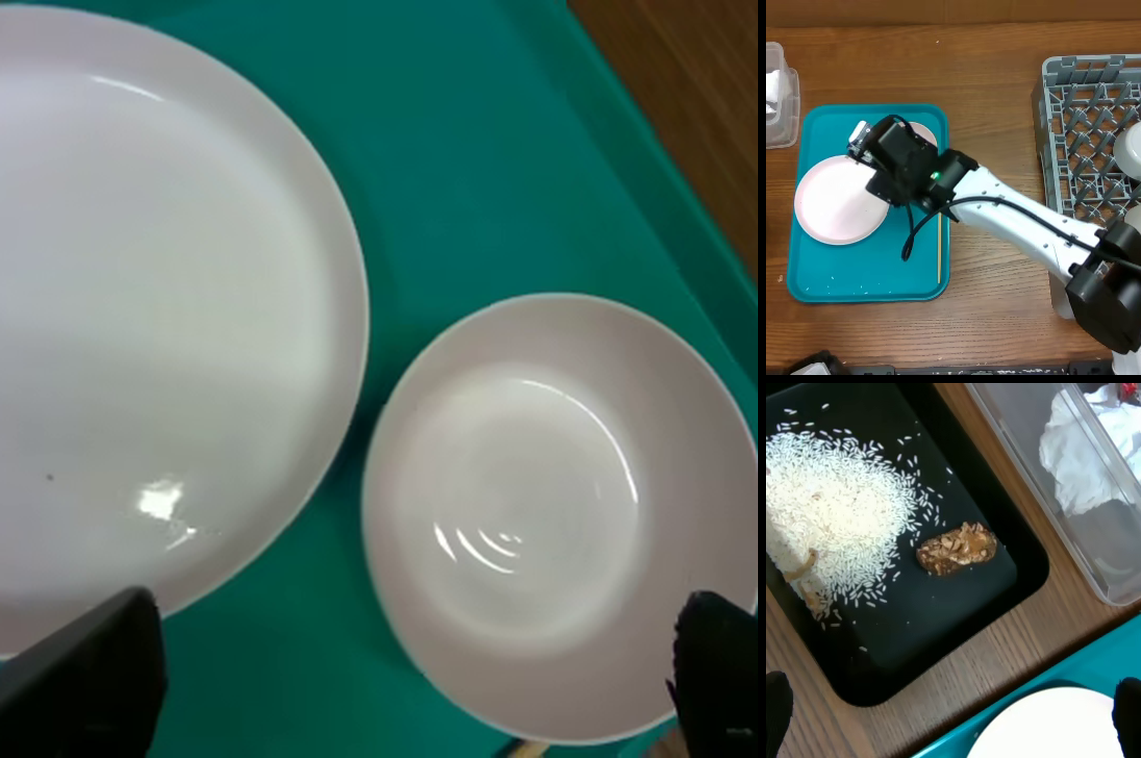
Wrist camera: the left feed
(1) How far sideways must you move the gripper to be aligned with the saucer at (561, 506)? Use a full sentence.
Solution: Seen from the wrist camera, the saucer at (561, 506) is offset from the fingertips by 4.8 cm to the right.
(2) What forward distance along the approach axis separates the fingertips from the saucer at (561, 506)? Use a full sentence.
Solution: For the fingertips to be even with the saucer at (561, 506), the arm must advance 12.1 cm.
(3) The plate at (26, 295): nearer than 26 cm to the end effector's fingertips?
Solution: Yes
